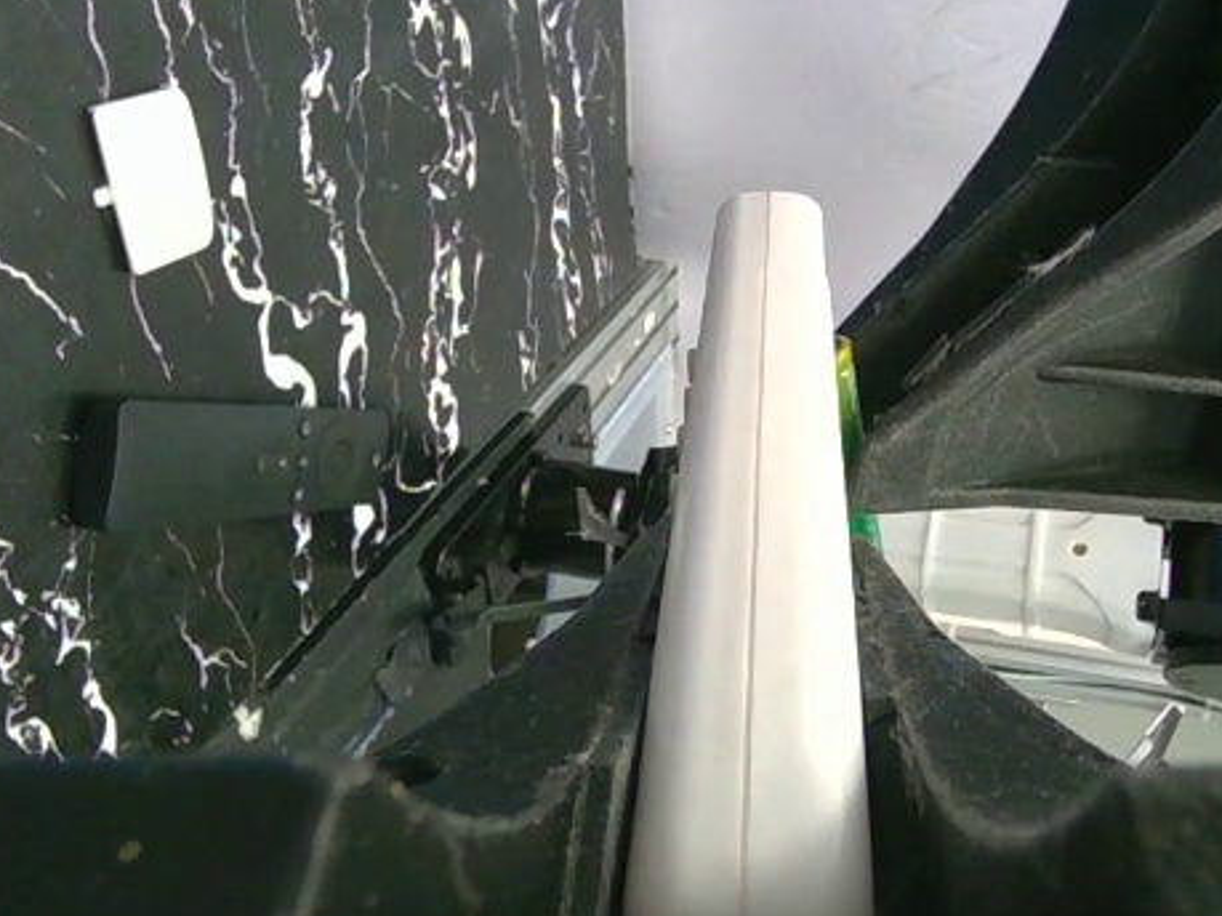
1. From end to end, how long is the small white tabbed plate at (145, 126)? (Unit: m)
0.048
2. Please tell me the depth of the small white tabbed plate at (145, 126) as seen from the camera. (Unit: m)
0.331
